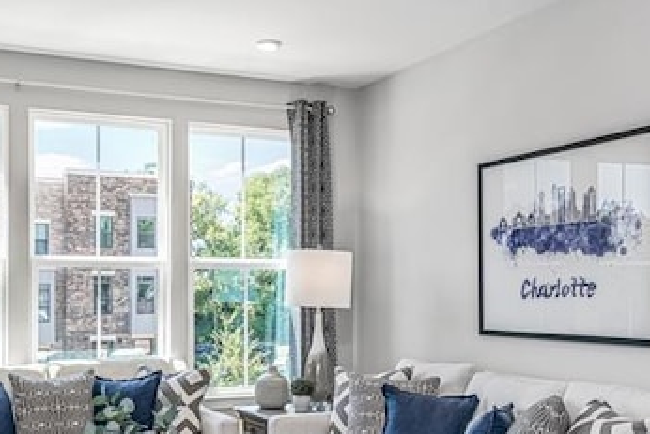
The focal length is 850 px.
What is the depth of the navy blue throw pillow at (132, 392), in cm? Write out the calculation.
Opposite edges: (92, 394), (157, 394)
Physical span ~ 33.6 cm
Span in pixels = 157 - 92 = 65 px
Depth = focal length * physical span / span in pixels = 850 * 33.6 / 65 = 439.4 cm
